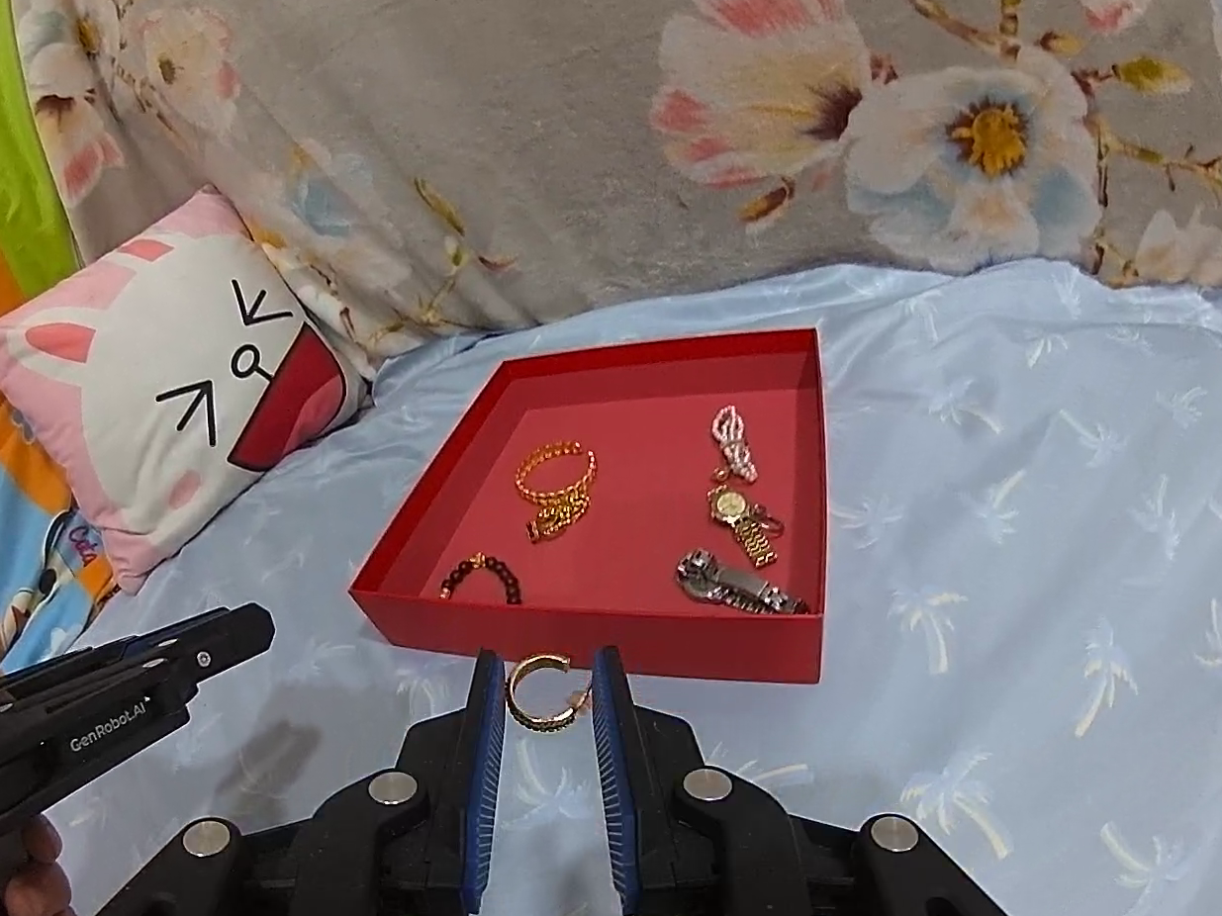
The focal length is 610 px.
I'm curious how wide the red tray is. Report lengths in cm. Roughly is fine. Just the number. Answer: 25
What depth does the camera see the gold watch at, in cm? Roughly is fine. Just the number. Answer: 33
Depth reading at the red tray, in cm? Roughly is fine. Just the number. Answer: 45
